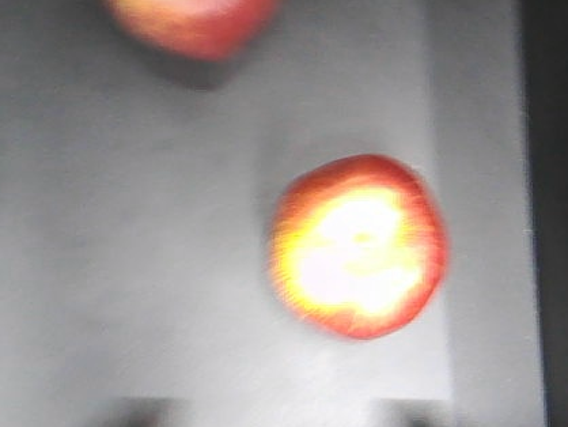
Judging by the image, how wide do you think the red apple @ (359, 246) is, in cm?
Approximately 6.9 centimetres
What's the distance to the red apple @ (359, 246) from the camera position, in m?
Approximately 0.260 metres
